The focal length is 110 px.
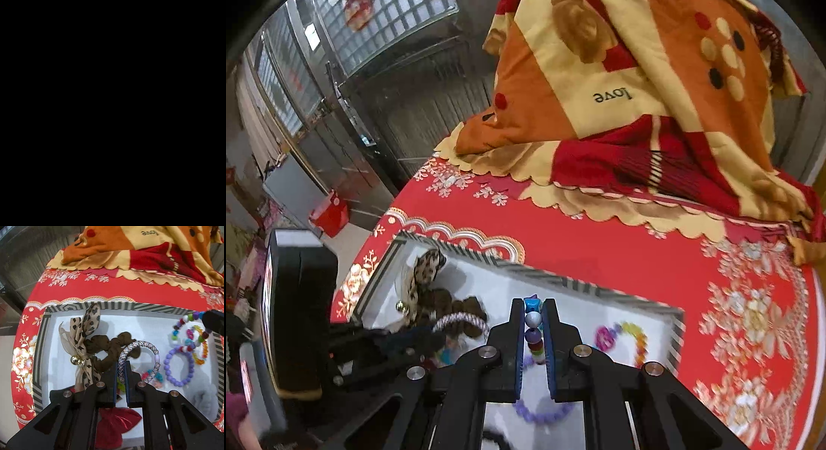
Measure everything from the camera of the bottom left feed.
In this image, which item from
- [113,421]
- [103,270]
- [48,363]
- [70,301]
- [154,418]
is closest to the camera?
[154,418]

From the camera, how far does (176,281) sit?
0.218m

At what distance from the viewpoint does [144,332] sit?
0.561ft

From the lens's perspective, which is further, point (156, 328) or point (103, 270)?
point (103, 270)

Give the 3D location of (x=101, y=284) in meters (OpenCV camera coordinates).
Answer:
(-0.025, -0.118, 0.214)

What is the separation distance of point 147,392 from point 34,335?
21.9 centimetres

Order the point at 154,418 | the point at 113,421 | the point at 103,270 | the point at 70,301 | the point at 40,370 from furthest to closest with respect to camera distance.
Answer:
the point at 103,270, the point at 70,301, the point at 40,370, the point at 113,421, the point at 154,418

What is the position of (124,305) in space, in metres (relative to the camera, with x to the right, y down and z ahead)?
(0.019, -0.049, 0.156)

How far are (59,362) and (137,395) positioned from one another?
0.138 meters

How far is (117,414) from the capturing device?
4.69 inches

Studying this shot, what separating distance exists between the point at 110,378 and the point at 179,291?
10.28 inches

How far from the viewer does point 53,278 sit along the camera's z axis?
0.756 feet

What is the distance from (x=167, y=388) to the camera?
140mm

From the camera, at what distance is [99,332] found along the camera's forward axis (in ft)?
0.566

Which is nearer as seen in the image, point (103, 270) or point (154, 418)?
point (154, 418)

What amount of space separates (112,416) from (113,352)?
0.090 m

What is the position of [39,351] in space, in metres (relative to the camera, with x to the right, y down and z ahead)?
(-0.114, 0.020, 0.138)

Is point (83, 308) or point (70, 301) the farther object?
point (70, 301)

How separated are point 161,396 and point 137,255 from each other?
11.52 inches

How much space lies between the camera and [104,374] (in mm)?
95

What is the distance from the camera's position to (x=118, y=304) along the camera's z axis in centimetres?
15.4

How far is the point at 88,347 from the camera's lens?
5.61 inches

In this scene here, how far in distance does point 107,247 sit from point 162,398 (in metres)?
0.334
